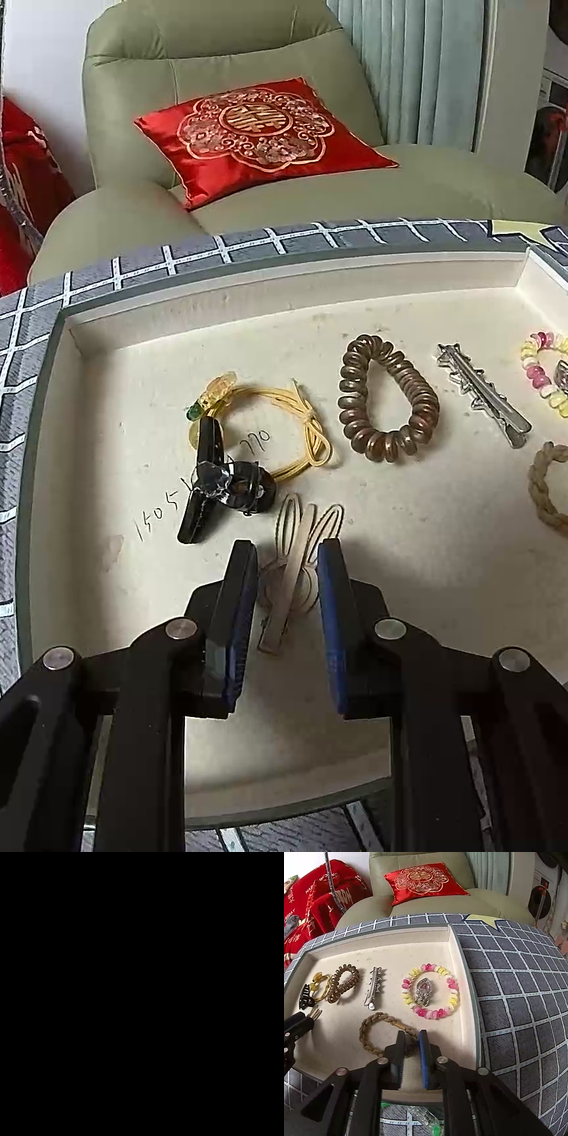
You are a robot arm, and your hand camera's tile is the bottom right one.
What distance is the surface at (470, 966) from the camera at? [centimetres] 17.7 centimetres.
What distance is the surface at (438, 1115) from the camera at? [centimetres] 8.7 centimetres.
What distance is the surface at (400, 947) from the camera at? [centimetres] 19.8 centimetres.
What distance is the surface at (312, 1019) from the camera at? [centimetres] 13.2 centimetres.
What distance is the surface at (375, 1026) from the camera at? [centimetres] 13.3 centimetres.
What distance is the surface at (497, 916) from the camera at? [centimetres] 44.8 centimetres.
